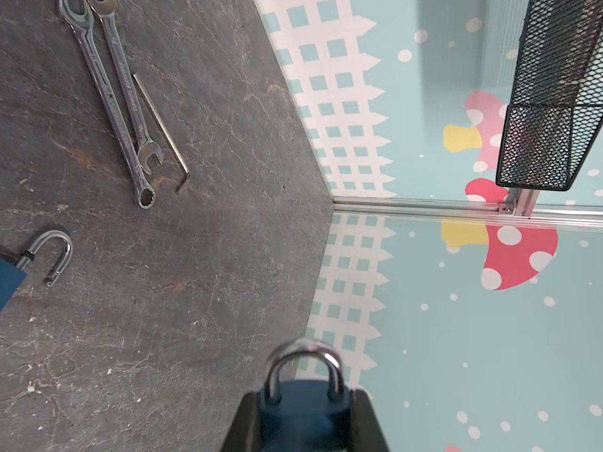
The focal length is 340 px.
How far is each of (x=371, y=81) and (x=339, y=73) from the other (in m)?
0.058

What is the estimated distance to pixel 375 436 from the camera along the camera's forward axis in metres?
0.075

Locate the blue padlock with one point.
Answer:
(303,431)

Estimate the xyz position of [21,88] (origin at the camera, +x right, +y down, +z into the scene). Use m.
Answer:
(-0.192, -0.088, 0.227)

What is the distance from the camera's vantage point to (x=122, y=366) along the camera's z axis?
1.042 ft

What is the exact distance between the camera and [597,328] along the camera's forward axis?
627mm

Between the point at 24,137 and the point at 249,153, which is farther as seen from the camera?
the point at 249,153

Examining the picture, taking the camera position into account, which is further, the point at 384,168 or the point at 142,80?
the point at 384,168

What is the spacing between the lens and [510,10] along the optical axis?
0.454 m

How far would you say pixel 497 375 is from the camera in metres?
0.642

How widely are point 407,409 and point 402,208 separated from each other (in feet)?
1.405

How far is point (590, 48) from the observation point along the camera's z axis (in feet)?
1.350

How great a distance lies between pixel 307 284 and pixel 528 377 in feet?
1.455

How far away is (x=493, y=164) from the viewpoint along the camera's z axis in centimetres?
68.7

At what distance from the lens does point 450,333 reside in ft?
2.306

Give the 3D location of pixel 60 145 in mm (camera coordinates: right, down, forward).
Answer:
(-184, -57, 253)

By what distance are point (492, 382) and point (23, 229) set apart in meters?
0.740
